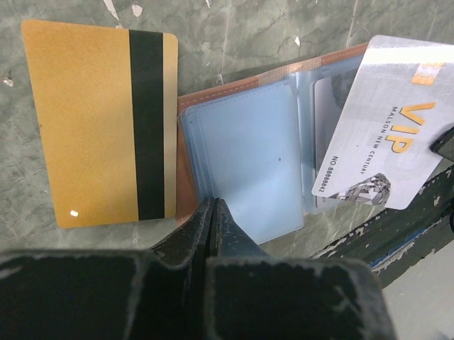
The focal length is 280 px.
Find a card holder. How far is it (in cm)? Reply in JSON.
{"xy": [241, 163], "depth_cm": 14.2}
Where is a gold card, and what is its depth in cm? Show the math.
Position in the image: (85, 120)
Opposite edges: (99, 27), (99, 224)
Span in the image = 224 - 27 = 197 px
Actual span ≈ 8.5 cm
Depth = focal length × actual span / span in the image = 280 × 8.5 / 197 = 12.1 cm
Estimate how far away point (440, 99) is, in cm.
11.6
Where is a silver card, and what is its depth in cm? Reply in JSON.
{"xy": [386, 120], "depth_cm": 12.5}
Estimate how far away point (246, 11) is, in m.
0.127
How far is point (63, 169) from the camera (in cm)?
11.7
